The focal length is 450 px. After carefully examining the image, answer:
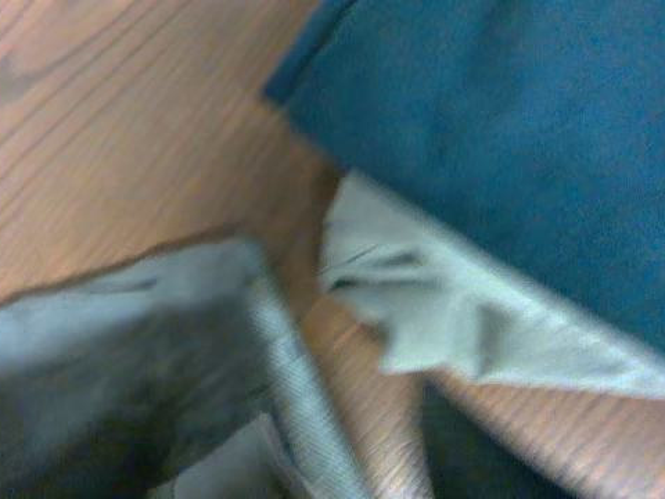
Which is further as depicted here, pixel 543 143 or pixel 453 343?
pixel 453 343

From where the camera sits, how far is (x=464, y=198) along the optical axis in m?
0.12

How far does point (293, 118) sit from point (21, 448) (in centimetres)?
22.2

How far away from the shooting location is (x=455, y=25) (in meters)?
0.12

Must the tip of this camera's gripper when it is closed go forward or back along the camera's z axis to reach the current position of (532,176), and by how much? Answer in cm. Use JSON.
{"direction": "forward", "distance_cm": 2.0}

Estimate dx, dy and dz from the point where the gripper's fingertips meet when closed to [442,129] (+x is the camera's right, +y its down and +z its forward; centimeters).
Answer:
(3.9, -6.6, 2.9)

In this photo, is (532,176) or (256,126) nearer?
(532,176)

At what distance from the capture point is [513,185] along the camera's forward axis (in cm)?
11.7

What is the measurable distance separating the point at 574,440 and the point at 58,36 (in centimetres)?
35.7

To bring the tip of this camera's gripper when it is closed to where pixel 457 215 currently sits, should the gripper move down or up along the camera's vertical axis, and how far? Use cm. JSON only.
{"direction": "up", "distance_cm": 4.4}

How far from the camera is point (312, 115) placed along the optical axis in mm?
149

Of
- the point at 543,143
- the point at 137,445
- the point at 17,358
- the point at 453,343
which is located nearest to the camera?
the point at 137,445

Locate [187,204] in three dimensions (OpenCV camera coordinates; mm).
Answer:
(-78, -24, 237)

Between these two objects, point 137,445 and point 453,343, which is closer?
point 137,445

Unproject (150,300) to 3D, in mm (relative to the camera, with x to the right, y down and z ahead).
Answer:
(-94, 26, 223)

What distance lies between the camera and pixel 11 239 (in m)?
0.25

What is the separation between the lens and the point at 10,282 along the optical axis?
0.24m

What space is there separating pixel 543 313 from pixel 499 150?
6.3cm

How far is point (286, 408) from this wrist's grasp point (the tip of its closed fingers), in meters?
0.11

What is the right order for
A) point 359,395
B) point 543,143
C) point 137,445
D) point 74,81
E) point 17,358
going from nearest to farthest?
point 137,445, point 543,143, point 359,395, point 17,358, point 74,81

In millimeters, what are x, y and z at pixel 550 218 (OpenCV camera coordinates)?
(52, -8, 114)

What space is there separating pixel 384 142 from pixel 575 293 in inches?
2.50

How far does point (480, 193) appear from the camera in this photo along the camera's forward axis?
0.12 metres

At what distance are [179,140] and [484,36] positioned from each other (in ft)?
0.58

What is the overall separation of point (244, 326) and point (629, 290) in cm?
15.3

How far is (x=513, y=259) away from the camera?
12.5 cm

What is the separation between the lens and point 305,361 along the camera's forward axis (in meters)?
0.21
